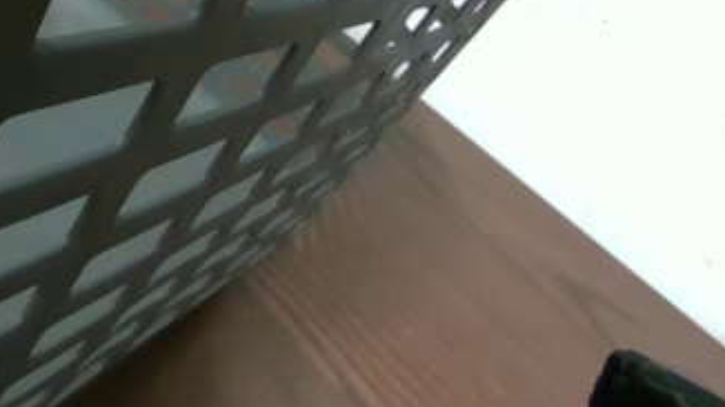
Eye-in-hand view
**how far away is the spot at column 650, row 314 from the camera in this shot**
0.591 m

**How far does the camera sit from the spot at column 247, row 328?**
0.339 m

**What is the depth value of the spot at column 628, row 245?**
0.638 m

**What depth does the camera see the spot at column 490, row 163 at?**
0.637 m

**I want to know how far the spot at column 712, row 243 is from the camera.**
0.610 m

**Quick one: depth of the spot at column 601, row 36?**
0.596 m

**Work out how far the spot at column 541, row 152 is from the camera's viewpoint.**
0.645 m

